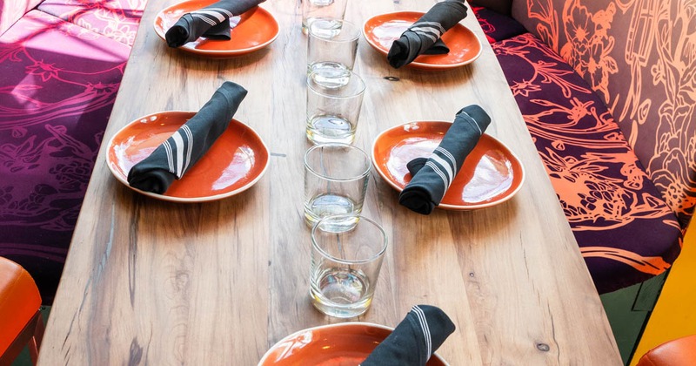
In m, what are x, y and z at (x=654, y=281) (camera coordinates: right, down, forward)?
(0.80, 0.26, 1.84)

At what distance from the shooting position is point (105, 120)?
177 cm

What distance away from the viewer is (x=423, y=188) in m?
1.03

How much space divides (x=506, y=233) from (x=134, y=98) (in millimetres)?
713

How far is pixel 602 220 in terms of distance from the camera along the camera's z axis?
1.61m

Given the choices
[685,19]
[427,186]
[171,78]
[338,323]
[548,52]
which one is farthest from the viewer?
[548,52]

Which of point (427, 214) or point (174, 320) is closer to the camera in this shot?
point (174, 320)

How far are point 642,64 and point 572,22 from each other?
0.40 meters

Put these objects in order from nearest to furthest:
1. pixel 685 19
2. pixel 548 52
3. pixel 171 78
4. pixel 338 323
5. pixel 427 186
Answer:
pixel 338 323
pixel 427 186
pixel 171 78
pixel 685 19
pixel 548 52

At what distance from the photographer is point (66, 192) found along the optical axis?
155 cm

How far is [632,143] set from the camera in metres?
1.85

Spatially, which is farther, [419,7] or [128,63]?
[419,7]

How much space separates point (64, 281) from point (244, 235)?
9.6 inches

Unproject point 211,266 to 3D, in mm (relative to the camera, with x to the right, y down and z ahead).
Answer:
(-182, 111, 948)

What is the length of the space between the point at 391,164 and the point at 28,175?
86 centimetres

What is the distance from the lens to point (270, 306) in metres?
0.90

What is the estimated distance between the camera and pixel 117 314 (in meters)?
0.86

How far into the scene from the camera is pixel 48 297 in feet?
4.59

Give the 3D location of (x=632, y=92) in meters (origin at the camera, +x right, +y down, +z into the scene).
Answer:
(0.74, -0.23, 1.85)

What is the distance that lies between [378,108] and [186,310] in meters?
0.62

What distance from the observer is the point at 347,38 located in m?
1.49

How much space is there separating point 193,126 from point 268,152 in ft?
0.41

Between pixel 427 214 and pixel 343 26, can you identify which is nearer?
pixel 427 214
